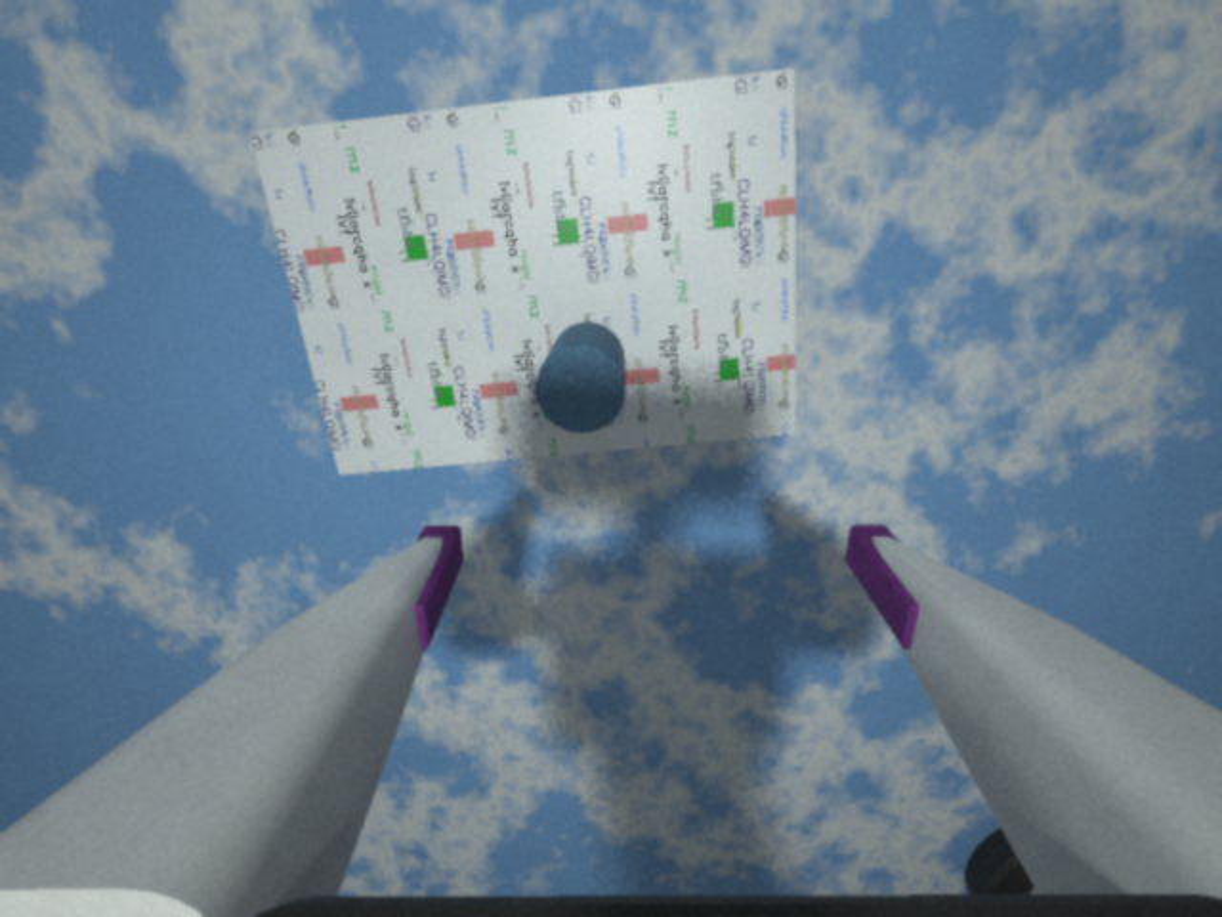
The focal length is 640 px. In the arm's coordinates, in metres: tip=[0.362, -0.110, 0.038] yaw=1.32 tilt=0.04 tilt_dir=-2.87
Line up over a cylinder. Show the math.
Cylinder: pixel (583, 379)
Spot straight below the gripper: (638, 390)
Error right in the picture ≈ -0.020 m
Error up in the picture ≈ 0.017 m
Picture right, in the arm's axes = (cos(yaw), sin(yaw)) = (cos(1.32), sin(1.32)) = (0.248, 0.969)
Picture up, in the arm's axes = (-sin(yaw), cos(yaw)) = (-0.969, 0.248)
Move = error right × picture right + error up × picture up = -0.020 × (0.248, 0.969) + 0.017 × (-0.969, 0.248) = (-0.021, -0.015) m
Target = tip + move = (0.362, -0.110) + (-0.021, -0.015) = (0.341, -0.125) m
Length of the move = √((-0.021)² + (-0.015)²) = 0.026 m
Already lined up (within 0.02 m)? 0.026 ≥ 0.02, so no
